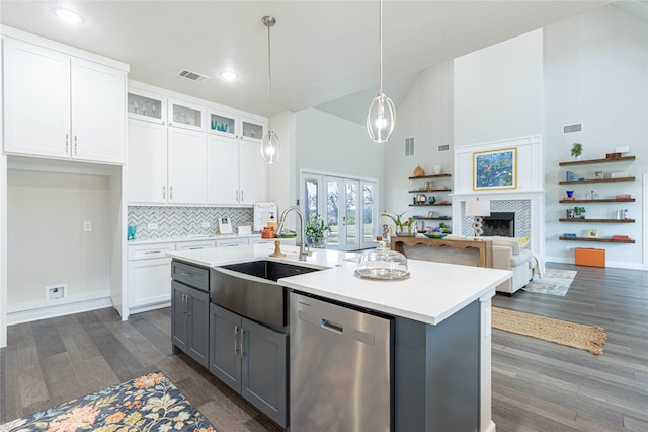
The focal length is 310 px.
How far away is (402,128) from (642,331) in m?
7.89

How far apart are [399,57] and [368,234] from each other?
6.63 m

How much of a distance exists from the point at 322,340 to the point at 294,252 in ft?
4.73

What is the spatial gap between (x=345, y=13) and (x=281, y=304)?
240 cm

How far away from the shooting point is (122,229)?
11.6 feet

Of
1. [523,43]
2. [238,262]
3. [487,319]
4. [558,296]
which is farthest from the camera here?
[523,43]

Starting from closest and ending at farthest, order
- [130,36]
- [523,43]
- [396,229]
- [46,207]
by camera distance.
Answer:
[130,36] → [46,207] → [396,229] → [523,43]

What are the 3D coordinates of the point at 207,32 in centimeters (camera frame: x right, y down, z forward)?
(-108, -169, 284)

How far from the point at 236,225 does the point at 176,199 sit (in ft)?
3.87

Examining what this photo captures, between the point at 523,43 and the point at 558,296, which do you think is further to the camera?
the point at 523,43

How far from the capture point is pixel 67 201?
12.1 feet

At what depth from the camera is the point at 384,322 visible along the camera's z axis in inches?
45.9

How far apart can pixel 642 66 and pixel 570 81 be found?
3.74 feet

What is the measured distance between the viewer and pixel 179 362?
8.32 feet

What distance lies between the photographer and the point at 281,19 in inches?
105

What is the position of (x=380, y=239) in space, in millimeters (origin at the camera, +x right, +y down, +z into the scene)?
(361, 153, 1971)

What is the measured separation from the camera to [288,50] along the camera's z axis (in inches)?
125

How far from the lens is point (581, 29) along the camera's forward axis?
687cm

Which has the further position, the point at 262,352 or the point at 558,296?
the point at 558,296

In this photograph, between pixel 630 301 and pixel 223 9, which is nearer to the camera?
pixel 223 9

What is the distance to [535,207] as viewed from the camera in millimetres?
6961

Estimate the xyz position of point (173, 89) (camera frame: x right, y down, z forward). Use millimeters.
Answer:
(-2014, -1689, 4113)

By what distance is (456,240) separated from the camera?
439 centimetres
